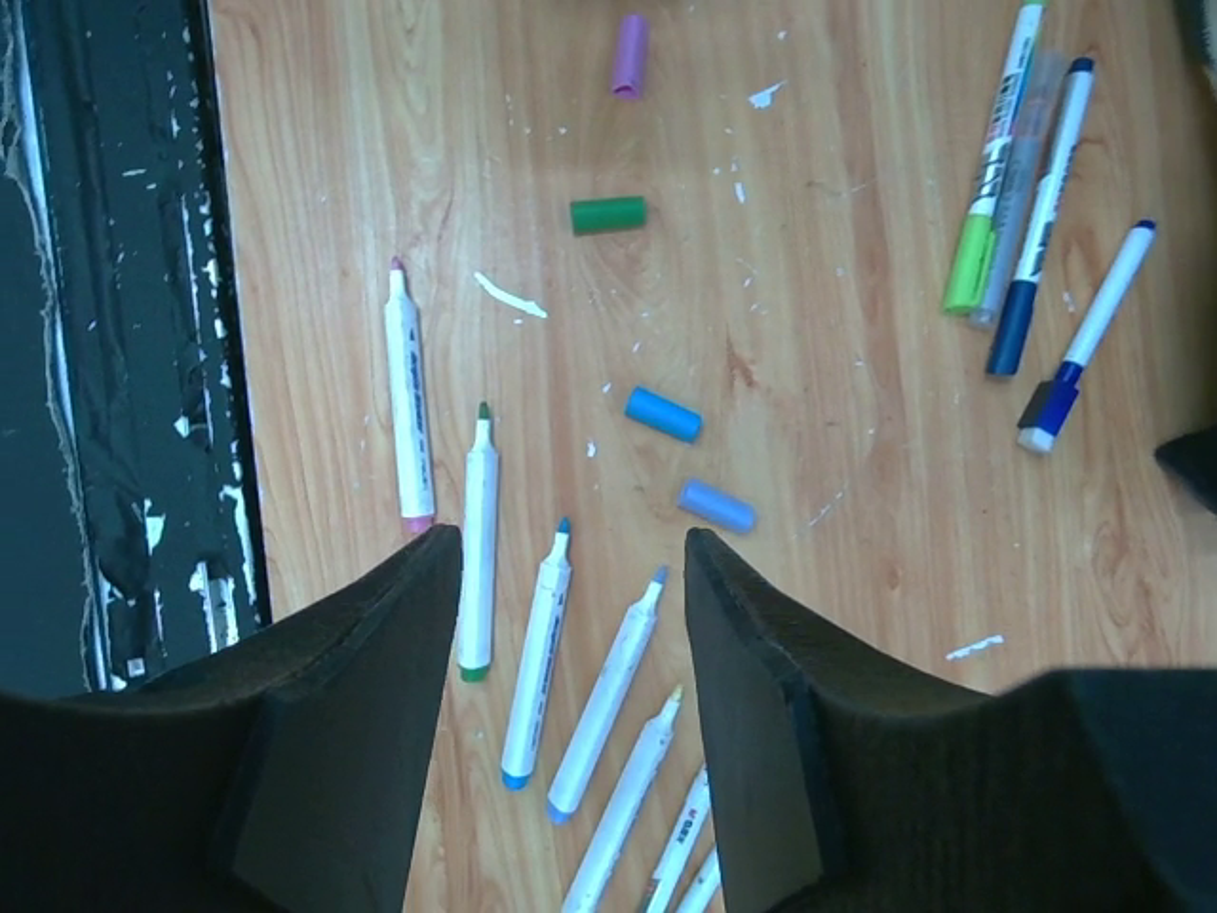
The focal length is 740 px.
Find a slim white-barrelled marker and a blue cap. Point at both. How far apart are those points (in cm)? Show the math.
Slim white-barrelled marker: pixel (476, 622), depth ≈ 29.8 cm
Blue cap: pixel (649, 407), depth ≈ 30.1 cm
Gap across the image ≈ 11.1 cm
Depth gap = 30.1 − 29.8 = 0.3 cm
Straight-line distance = √(gap across the image² + depth gap²) = √(11.1² + 0.3²) = 11.1 cm
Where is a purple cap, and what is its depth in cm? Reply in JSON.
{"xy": [636, 33], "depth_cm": 30.2}
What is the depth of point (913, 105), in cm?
31.7
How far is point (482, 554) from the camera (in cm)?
30.1
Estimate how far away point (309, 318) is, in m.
0.302
